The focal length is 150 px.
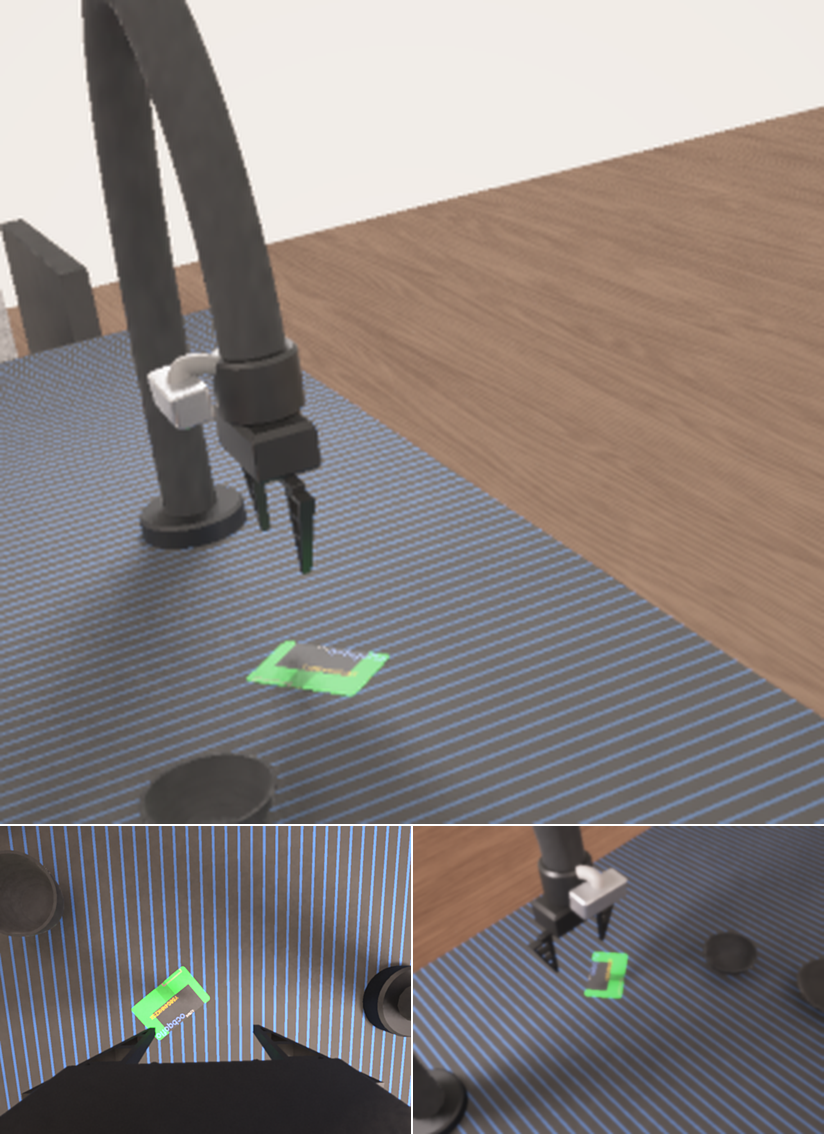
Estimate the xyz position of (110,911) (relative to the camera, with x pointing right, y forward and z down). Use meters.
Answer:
(-0.113, 0.181, -0.082)

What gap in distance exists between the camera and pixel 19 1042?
7.51 inches

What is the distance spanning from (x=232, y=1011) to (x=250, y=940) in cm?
9.3

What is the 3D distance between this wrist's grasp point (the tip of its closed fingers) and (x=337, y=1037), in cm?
20.3

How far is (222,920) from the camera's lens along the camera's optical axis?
18.7cm

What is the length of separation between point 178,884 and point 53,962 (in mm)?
179

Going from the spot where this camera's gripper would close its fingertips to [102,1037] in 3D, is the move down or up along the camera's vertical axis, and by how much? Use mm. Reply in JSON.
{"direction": "down", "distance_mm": 33}

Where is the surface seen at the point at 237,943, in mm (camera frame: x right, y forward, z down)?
(41, 190, -46)

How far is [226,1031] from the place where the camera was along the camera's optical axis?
19.9cm

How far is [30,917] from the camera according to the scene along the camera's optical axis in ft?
0.573

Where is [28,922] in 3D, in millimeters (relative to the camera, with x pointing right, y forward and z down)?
(-201, 173, -65)

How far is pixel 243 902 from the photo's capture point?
0.186m

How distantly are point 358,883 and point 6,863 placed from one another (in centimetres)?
39.2

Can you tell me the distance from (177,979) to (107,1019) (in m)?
0.103

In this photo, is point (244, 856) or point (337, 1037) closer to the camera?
point (244, 856)

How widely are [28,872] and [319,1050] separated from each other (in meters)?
0.407

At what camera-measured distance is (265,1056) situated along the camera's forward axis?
0.670 feet

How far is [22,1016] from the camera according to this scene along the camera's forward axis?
7.40 inches

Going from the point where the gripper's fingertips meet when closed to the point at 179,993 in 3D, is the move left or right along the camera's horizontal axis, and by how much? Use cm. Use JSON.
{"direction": "left", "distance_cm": 3.1}

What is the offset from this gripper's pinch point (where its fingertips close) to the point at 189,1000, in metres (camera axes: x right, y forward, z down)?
(-0.019, 0.072, -0.013)

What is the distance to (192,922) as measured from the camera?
18.6 cm

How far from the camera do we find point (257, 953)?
192mm

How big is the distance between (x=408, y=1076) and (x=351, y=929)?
0.742ft
